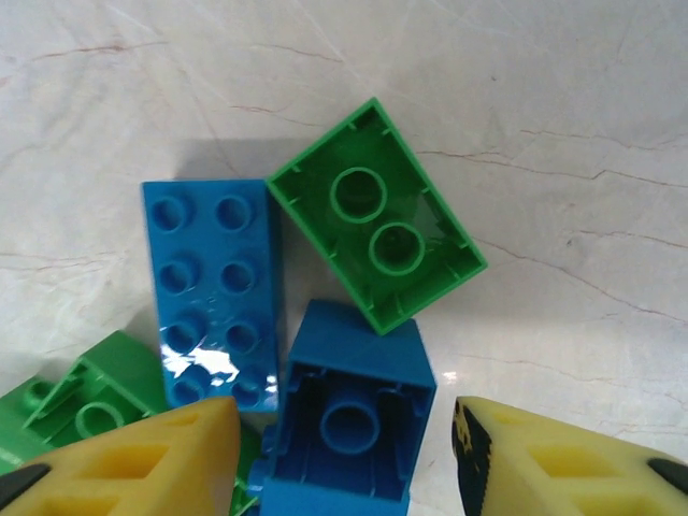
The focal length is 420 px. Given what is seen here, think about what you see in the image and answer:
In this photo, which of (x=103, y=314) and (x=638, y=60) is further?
(x=103, y=314)

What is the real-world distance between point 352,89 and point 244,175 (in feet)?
0.13

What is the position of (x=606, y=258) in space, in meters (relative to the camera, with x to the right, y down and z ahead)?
(0.078, 0.000, 0.121)

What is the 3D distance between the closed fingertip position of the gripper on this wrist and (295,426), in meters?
0.03

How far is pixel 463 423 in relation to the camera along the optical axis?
8.5cm

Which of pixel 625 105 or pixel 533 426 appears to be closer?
pixel 533 426

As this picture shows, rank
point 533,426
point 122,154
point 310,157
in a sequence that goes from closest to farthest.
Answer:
point 533,426 → point 310,157 → point 122,154

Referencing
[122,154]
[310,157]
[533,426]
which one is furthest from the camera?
[122,154]

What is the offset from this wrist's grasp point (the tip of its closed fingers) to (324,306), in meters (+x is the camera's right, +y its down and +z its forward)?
(-0.006, -0.021, 0.029)

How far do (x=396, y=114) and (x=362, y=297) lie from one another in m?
0.05

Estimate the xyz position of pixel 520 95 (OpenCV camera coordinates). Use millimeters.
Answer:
(49, -44, 113)

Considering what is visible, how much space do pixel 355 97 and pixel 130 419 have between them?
0.363ft

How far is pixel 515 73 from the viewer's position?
11.1 centimetres

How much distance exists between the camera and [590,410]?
13.2 centimetres

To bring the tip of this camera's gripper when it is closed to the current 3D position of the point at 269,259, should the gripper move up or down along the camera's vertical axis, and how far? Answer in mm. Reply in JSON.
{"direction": "up", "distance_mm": 35}

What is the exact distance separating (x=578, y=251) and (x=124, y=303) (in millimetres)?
139

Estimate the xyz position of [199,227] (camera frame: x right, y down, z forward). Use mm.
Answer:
(-35, -8, 106)

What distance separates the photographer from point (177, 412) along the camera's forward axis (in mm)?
82

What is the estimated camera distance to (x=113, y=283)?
0.13 metres

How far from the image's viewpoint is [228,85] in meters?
0.12

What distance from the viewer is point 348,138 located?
0.331 ft

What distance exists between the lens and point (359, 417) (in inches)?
4.27

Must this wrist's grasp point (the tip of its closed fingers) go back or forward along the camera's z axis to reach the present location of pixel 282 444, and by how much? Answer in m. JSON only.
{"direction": "forward", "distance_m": 0.018}

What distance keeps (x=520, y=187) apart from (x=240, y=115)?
0.08 metres

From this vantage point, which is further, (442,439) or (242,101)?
(442,439)

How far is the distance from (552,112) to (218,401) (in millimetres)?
111

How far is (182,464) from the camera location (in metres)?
0.06
